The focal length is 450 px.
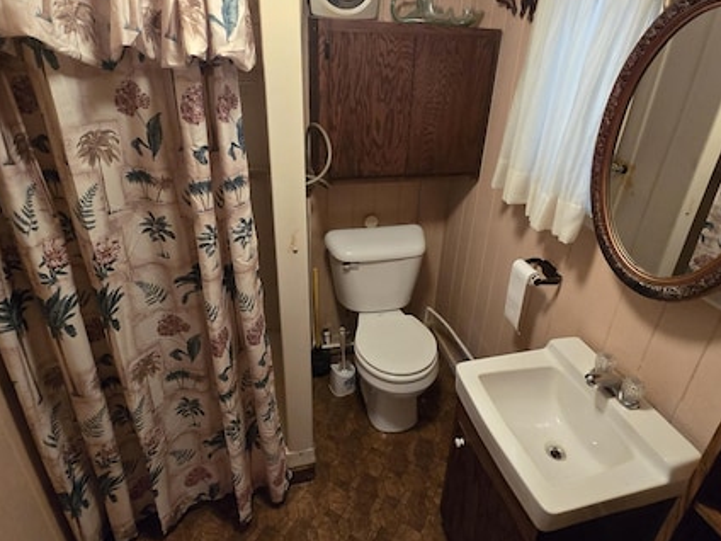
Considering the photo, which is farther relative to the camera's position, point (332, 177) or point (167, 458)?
point (332, 177)

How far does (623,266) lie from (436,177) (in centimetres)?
109

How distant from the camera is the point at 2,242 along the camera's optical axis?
1.20 m

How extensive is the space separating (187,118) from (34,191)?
1.33 ft

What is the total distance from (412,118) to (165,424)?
146 cm

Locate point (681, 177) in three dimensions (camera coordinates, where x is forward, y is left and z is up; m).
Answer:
(1.03, -0.79, 0.23)

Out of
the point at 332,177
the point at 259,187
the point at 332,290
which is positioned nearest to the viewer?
the point at 259,187

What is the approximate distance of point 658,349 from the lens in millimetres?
1128

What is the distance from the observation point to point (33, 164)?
1.12 meters

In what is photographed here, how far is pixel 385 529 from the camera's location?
5.64ft

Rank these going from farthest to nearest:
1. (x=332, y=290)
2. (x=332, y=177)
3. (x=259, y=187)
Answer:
(x=332, y=290) > (x=332, y=177) > (x=259, y=187)

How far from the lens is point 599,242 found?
49.0 inches

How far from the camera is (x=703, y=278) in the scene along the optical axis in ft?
3.10

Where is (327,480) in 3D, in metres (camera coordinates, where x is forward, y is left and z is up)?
(1.91, 0.13, -0.85)

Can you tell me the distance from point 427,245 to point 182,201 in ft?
4.75

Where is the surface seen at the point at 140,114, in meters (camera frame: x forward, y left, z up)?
(1.12, 0.53, 0.38)

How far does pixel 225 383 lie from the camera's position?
1.45 meters

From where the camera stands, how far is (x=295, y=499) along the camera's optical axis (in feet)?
6.03

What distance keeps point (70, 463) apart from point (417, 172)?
160cm

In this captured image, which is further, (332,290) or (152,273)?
(332,290)

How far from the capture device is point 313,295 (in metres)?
2.27

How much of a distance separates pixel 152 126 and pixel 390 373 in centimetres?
123

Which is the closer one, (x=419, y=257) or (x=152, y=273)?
(x=152, y=273)
